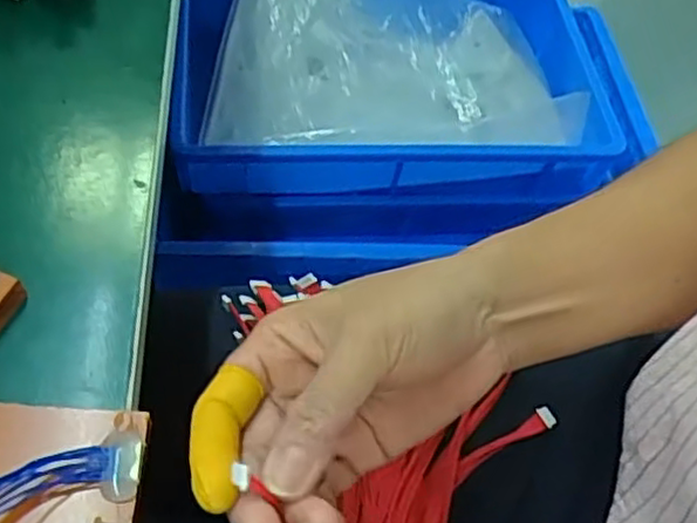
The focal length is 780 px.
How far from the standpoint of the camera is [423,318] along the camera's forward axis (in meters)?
0.298

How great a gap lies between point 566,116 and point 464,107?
14.3 centimetres

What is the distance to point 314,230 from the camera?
81.5 centimetres

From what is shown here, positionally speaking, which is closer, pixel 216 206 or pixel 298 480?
pixel 298 480

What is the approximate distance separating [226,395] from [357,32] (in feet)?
2.061

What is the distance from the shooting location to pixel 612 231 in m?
0.367

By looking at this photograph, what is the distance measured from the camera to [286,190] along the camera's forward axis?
77.5 centimetres

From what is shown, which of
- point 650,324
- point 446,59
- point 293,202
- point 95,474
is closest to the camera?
point 95,474

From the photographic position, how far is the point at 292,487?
0.265 m

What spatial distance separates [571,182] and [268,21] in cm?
34.3

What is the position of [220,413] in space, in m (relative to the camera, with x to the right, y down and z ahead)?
(-0.048, 0.057, 0.289)

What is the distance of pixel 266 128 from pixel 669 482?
568 millimetres

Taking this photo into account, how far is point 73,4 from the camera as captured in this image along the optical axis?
0.443 meters

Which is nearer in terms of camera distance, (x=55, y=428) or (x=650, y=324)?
(x=55, y=428)

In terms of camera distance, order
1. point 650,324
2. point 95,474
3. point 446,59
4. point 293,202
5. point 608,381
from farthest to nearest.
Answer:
point 446,59 → point 293,202 → point 608,381 → point 650,324 → point 95,474

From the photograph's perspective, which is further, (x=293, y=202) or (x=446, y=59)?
(x=446, y=59)

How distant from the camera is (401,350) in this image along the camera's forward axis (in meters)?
0.291

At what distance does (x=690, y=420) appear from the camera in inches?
11.71

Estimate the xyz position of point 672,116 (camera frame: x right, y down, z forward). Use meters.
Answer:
(0.852, -0.379, 2.186)

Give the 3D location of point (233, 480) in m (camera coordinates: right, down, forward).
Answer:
(-0.039, 0.074, 0.259)

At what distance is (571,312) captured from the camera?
0.355m

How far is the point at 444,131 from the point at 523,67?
19.8 cm

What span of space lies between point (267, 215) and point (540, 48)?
382 millimetres
